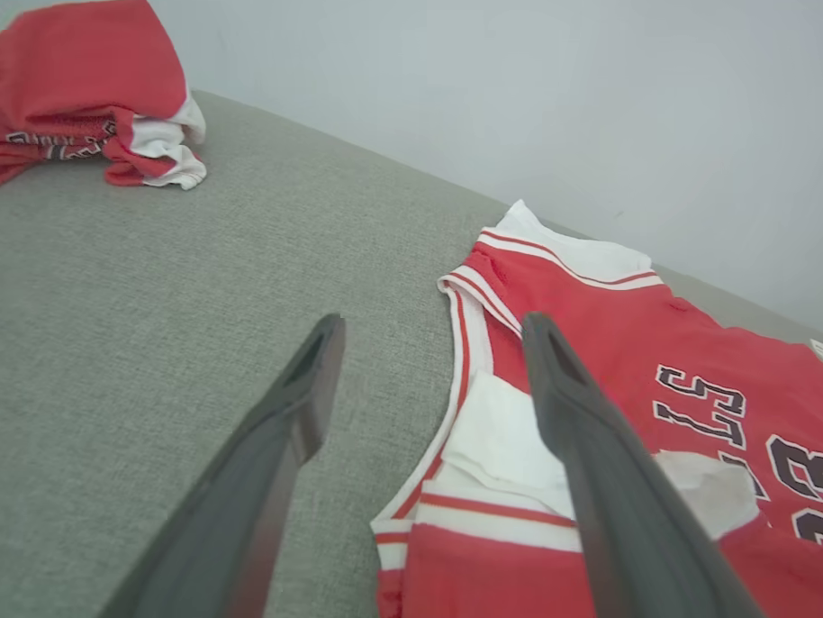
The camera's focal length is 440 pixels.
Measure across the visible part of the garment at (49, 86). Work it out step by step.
Physical size ≈ 8.7 cm
Endpoints: (49, 7), (50, 159)
Apparent size = √((50 − 49)² + (159 − 7)²) = 152 px
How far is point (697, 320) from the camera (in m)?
0.344
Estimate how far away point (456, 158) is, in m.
0.602
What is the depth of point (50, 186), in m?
0.236
